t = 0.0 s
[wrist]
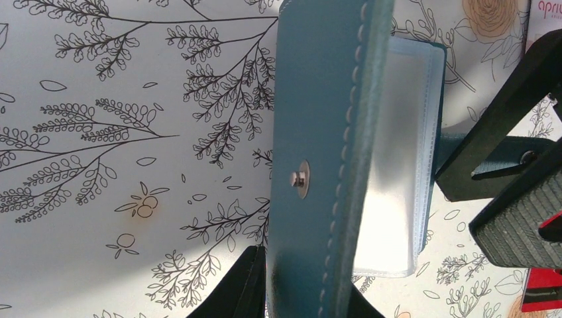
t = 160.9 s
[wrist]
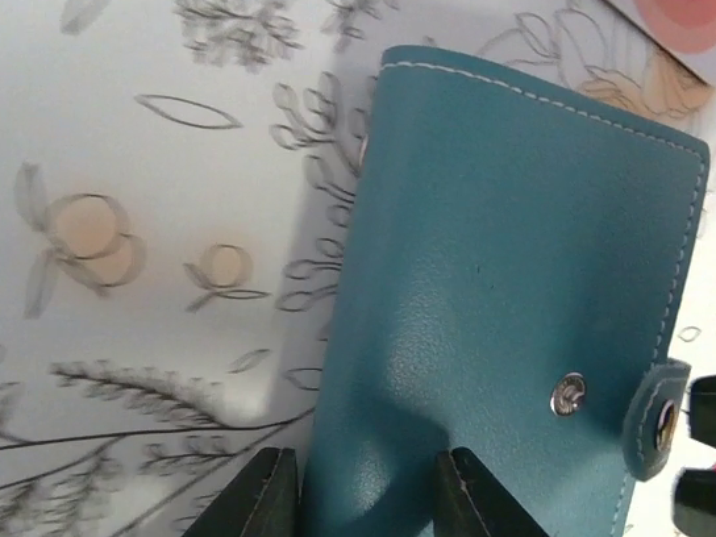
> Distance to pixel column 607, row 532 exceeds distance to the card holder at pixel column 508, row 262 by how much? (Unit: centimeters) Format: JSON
{"result_cm": 3}
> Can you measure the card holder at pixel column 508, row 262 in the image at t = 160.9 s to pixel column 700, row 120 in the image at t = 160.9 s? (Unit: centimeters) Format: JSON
{"result_cm": 9}
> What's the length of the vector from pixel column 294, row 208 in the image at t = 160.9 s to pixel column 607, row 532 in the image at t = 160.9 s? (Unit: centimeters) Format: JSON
{"result_cm": 10}
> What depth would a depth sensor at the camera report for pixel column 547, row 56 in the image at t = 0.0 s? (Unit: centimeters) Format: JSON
{"result_cm": 11}
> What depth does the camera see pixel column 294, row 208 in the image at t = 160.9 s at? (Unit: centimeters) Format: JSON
{"result_cm": 9}
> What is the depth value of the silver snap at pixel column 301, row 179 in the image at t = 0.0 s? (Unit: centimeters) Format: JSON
{"result_cm": 7}
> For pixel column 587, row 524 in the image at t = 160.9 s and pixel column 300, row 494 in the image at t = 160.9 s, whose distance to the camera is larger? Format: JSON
{"result": "pixel column 587, row 524 in the image at t = 160.9 s"}
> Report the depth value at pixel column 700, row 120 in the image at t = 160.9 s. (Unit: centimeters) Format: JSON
{"result_cm": 15}
